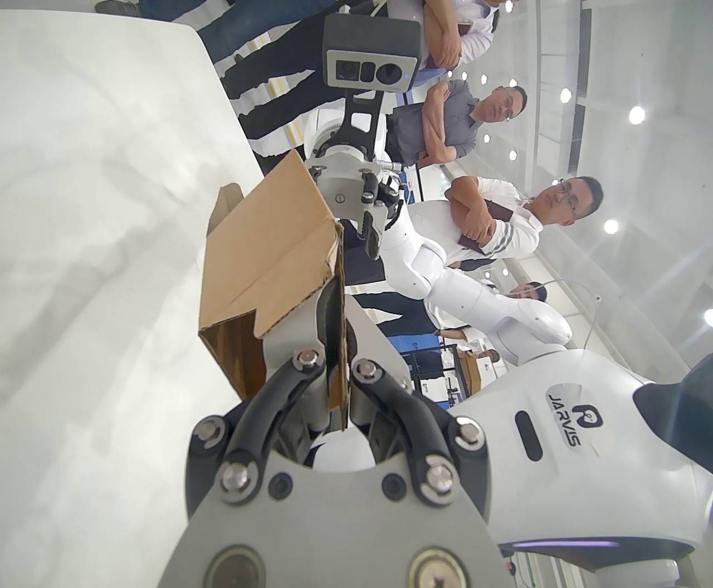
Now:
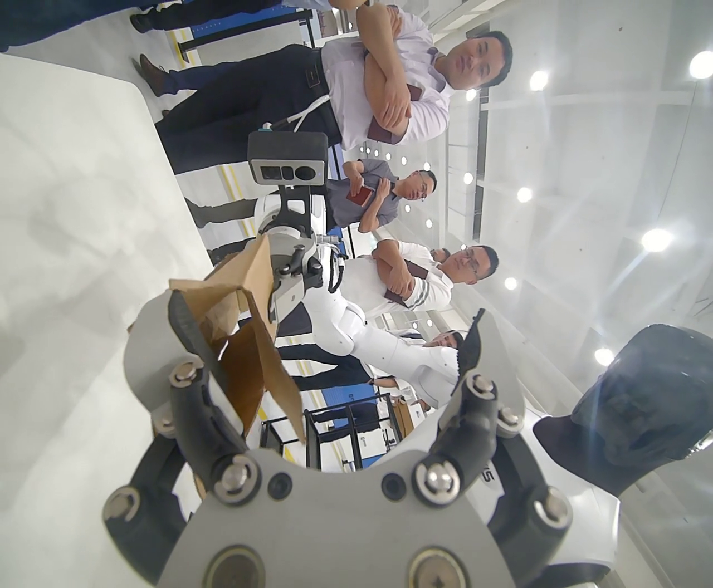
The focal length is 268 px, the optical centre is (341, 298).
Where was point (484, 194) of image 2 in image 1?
[586, 115]
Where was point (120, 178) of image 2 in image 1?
[178, 118]
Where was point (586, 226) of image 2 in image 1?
[712, 157]
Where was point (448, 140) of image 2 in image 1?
[541, 49]
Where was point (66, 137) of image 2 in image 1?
[121, 77]
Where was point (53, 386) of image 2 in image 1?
[136, 321]
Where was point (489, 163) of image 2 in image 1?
[593, 76]
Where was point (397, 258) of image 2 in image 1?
[475, 198]
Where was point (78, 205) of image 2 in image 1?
[141, 147]
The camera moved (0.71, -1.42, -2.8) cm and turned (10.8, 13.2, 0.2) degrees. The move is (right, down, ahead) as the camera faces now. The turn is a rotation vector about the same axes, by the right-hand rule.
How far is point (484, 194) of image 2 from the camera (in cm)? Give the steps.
Match in image 1: (586, 115)
Lens distortion: too large to triangulate
Depth by eye ≈ 394.5 cm
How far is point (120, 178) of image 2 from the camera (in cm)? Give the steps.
Match in image 1: (178, 118)
Lens distortion: too large to triangulate
Depth by eye ≈ 38.6 cm
